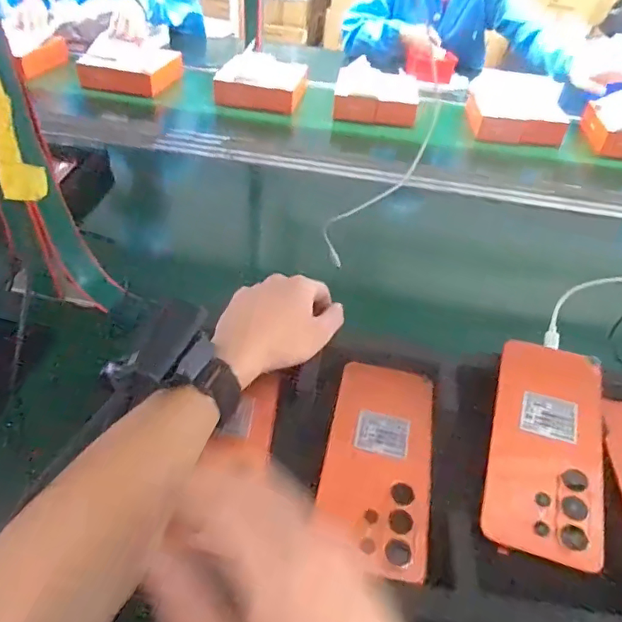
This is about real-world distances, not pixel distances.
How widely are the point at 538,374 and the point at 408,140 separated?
860 mm

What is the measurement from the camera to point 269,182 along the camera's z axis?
1.48m

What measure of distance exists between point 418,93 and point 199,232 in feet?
2.83

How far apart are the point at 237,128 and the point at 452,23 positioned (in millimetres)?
756

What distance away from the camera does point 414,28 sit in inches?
52.97

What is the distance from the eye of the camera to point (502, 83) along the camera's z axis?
1.26 m

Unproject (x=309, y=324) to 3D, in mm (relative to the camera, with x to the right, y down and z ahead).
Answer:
(-1, 11, 412)

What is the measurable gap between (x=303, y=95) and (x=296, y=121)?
68 mm

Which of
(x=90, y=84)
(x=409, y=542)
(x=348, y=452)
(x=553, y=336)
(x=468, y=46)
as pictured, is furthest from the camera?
(x=468, y=46)

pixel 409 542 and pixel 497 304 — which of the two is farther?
pixel 497 304

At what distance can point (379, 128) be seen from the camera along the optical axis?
112.9 cm

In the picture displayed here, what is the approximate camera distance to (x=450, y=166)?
1211 mm

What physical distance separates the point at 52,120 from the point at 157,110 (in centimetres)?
32.6

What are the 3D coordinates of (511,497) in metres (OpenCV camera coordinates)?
(0.141, 0.131, 0.348)

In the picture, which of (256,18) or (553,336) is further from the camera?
(256,18)

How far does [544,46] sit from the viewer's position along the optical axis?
4.187ft

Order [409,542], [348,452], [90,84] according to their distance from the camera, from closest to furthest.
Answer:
[409,542] < [348,452] < [90,84]

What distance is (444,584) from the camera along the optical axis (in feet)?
0.98

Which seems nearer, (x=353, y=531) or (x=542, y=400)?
(x=353, y=531)

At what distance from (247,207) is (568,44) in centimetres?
98.1

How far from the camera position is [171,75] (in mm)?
1220

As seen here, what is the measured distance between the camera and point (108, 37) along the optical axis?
123.1 cm

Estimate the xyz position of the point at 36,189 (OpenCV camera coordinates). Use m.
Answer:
(-0.225, -0.100, 0.403)
